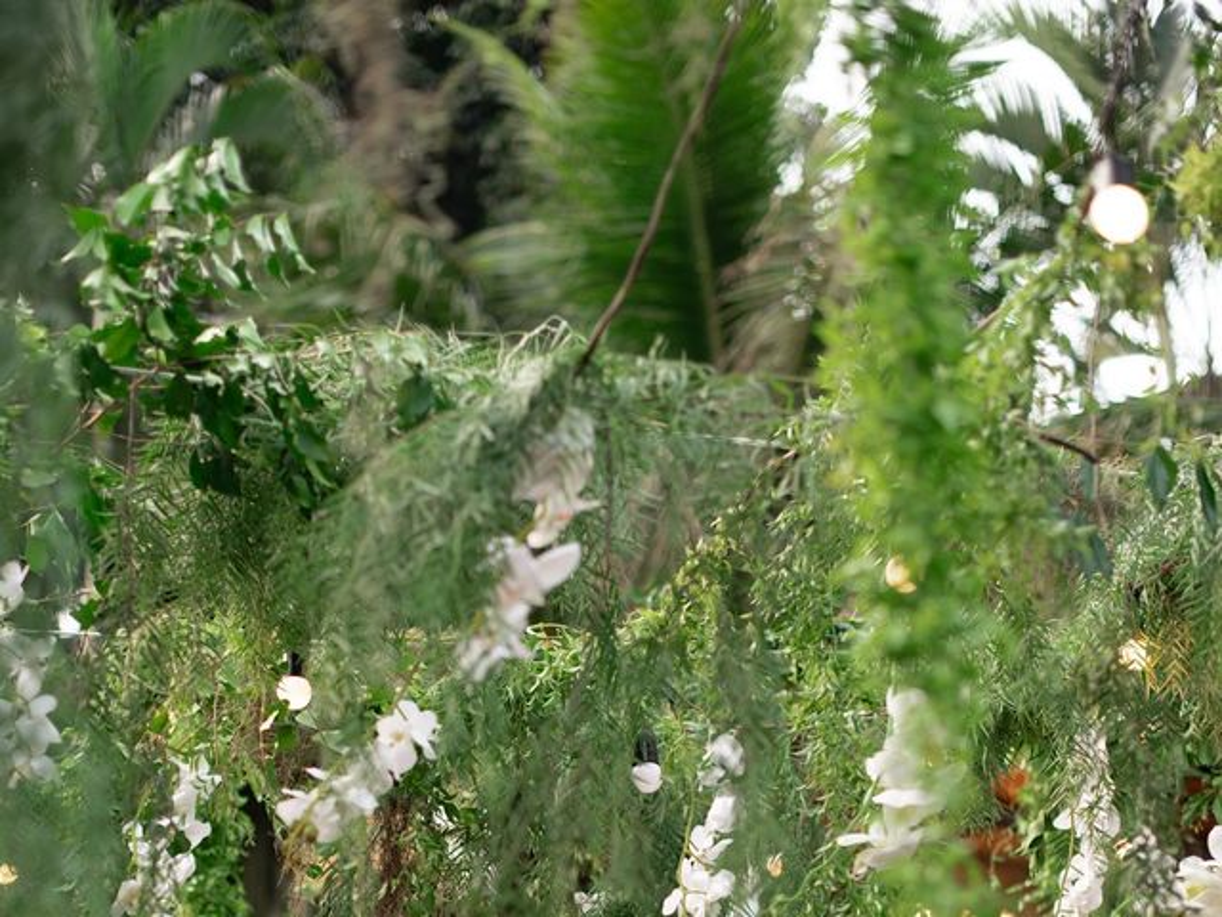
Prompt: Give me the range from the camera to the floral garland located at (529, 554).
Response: The floral garland located at (529, 554) is at a depth of 248.2 centimeters.

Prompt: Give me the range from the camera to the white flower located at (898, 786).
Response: The white flower located at (898, 786) is at a depth of 276.9 centimeters.

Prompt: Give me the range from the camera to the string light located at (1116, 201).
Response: The string light located at (1116, 201) is at a depth of 295.6 centimeters.

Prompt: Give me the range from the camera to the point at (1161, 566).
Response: The point at (1161, 566) is at a depth of 389.5 centimeters.

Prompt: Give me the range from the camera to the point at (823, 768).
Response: The point at (823, 768) is at a depth of 375.4 centimeters.

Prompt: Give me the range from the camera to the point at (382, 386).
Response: The point at (382, 386) is at a depth of 296.4 centimeters.

